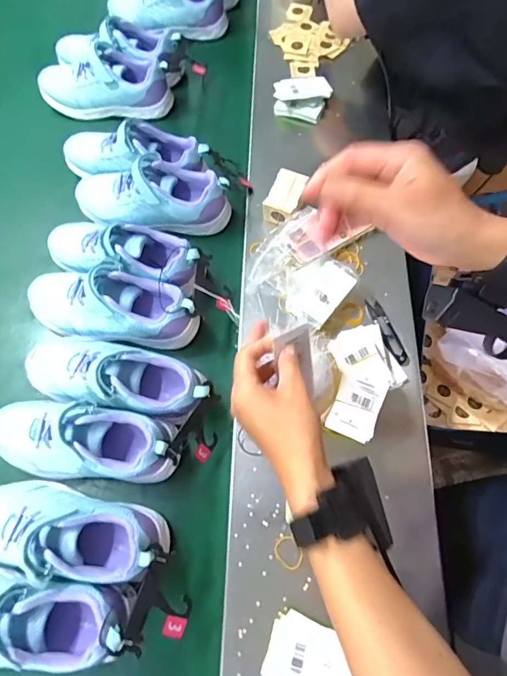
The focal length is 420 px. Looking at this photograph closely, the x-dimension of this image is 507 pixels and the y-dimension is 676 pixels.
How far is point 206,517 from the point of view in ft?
1.672

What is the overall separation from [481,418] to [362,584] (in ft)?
1.669

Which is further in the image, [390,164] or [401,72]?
[401,72]

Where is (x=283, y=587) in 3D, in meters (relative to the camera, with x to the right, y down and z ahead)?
(0.033, 0.274, 0.465)

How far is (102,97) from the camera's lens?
76.0 cm

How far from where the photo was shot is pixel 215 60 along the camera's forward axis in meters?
0.897

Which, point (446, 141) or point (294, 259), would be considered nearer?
point (294, 259)

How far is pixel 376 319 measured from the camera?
1.913 feet

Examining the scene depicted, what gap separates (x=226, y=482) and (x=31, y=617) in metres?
0.236

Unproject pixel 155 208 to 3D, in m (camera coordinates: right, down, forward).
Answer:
(-0.148, -0.196, 0.640)

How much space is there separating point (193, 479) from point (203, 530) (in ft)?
0.194

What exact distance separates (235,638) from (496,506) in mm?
340

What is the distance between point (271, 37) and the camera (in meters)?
0.856

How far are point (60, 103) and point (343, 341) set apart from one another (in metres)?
0.687

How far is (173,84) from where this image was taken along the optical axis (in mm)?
802

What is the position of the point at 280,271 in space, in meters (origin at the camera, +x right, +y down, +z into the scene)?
(0.037, -0.092, 0.591)

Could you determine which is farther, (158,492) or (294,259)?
(294,259)

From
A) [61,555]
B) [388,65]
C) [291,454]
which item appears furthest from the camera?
[388,65]

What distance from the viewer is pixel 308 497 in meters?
0.293

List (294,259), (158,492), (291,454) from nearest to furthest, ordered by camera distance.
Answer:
(291,454)
(158,492)
(294,259)

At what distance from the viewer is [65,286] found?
23.22 inches

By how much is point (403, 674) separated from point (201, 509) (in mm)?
314

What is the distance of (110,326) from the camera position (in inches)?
22.39
